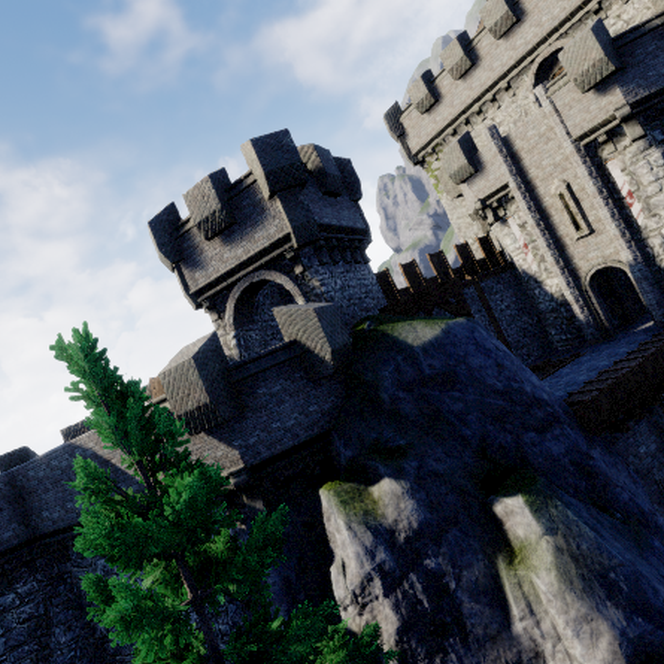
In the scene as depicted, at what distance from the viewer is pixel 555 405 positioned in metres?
14.6

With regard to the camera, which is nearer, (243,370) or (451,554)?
(451,554)

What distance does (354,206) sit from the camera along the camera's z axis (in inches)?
770

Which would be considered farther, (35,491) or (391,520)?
(35,491)

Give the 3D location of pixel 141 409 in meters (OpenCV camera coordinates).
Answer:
(-3.07, 1.23, 7.38)

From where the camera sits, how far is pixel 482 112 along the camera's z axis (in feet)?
92.0

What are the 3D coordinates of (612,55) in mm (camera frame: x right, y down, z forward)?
(10327, -10331, 18616)

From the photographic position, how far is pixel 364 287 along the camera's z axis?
18.4 metres

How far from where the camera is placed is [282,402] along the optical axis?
12.6 meters

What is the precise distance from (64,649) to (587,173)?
2681cm

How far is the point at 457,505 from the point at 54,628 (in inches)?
596

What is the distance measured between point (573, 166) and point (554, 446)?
551 inches

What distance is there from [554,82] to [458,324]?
504 inches

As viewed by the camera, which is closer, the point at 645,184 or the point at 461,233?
the point at 645,184

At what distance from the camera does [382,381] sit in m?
13.2

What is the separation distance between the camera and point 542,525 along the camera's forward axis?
34.3 feet

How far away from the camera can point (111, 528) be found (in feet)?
20.4

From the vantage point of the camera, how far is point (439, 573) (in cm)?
1031

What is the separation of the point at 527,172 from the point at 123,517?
22718 millimetres

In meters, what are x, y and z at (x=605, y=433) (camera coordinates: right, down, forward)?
(7.93, 2.95, 15.09)

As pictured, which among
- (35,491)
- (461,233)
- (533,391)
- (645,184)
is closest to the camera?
(533,391)

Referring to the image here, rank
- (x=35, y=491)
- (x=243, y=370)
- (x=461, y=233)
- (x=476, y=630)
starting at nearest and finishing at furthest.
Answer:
1. (x=476, y=630)
2. (x=243, y=370)
3. (x=35, y=491)
4. (x=461, y=233)

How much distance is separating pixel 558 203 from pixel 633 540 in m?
15.6
